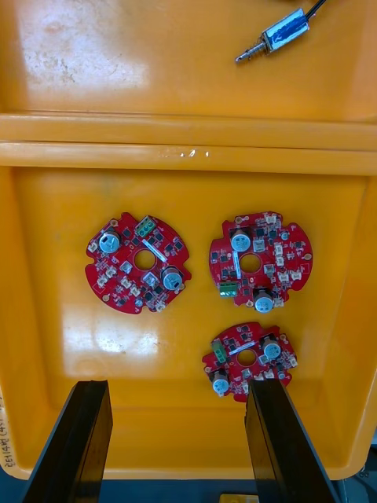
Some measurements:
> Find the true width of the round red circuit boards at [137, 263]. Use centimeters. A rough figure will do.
9 centimeters
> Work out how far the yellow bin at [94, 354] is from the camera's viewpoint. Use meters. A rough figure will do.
0.32 meters
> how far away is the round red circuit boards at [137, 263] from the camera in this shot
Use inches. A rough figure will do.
11 inches
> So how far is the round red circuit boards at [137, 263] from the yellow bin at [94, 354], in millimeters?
116 millimeters
